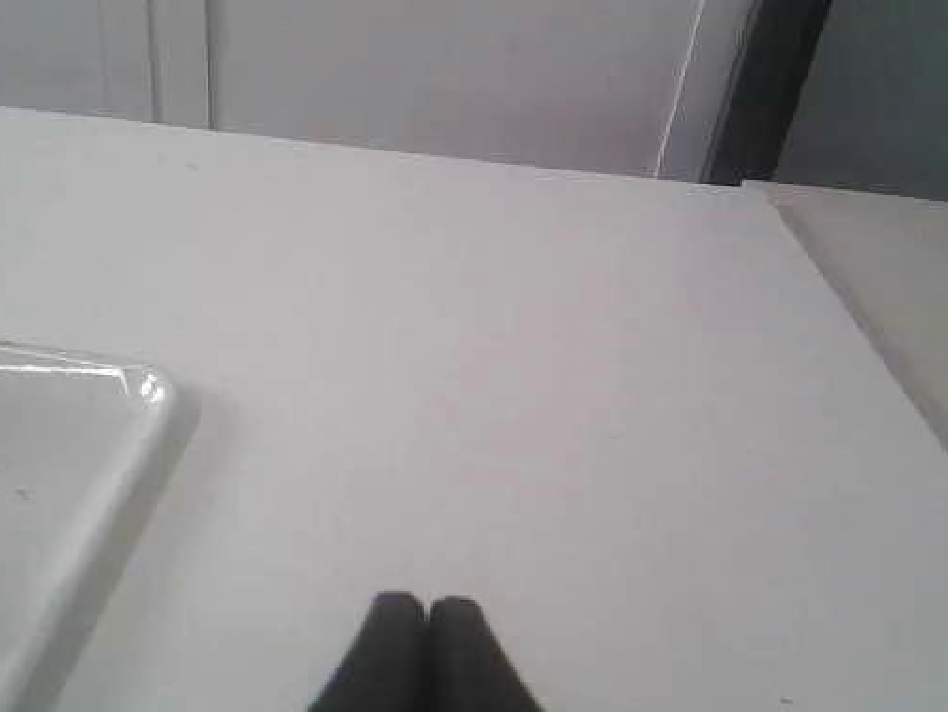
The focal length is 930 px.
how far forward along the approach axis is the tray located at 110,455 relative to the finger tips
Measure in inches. Estimated 10.5 in.
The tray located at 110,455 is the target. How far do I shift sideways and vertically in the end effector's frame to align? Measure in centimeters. Move 13.1 cm to the left and 8.4 cm down.
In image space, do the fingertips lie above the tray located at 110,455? No.
